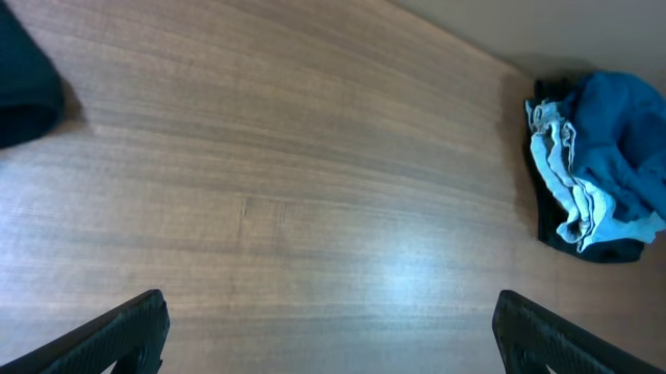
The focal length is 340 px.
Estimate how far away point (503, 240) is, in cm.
45.7
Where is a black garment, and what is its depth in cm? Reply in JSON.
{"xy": [31, 86], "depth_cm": 21.8}
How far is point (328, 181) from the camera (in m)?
0.342
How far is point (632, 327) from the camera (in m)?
0.583
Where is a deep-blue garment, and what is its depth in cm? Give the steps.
Position in the image: (616, 107)
Opposite edges: (614, 73), (614, 197)
Apparent span = 197 - 73 = 124 px
Physical span ≈ 17.8 cm
Depth = focal length × physical span / apparent span = 340 × 17.8 / 124 = 48.8 cm
